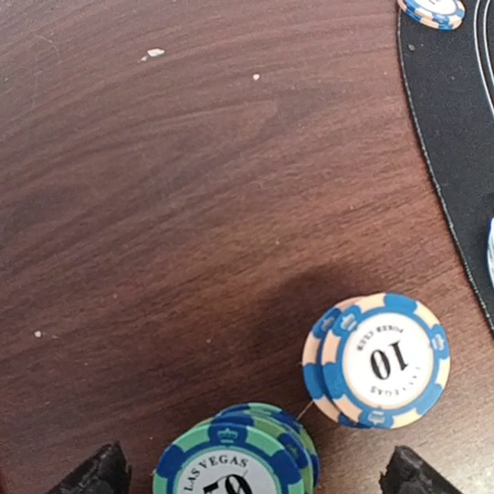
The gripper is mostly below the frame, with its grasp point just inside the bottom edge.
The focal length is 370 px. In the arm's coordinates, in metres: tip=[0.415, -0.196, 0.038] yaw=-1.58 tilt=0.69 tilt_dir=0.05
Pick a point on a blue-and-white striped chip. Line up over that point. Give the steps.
Blue-and-white striped chip: at (386, 357)
Where the gripper would land: (259, 451)
Gap right in the picture ≈ 0.038 m
Gap up in the picture ≈ 0.031 m
Picture right, in the arm's axes = (cos(yaw), sin(yaw)) = (cos(-1.58), sin(-1.58)) = (-0.009, -1.000)
Picture up, in the arm's axes = (-sin(yaw), cos(yaw)) = (1.000, -0.009)
Move = gap right · picture right + gap up · picture up = 0.038 · (-0.009, -1.000) + 0.031 · (1.000, -0.009) = (0.031, -0.038) m
Goal = tip + move = (0.415, -0.196) + (0.031, -0.038) = (0.446, -0.234) m
Length of the move = √(0.031² + (-0.038)²) = 0.049 m
Lined up before moving (within 0.02 m)? 0.049 ≥ 0.02, so no
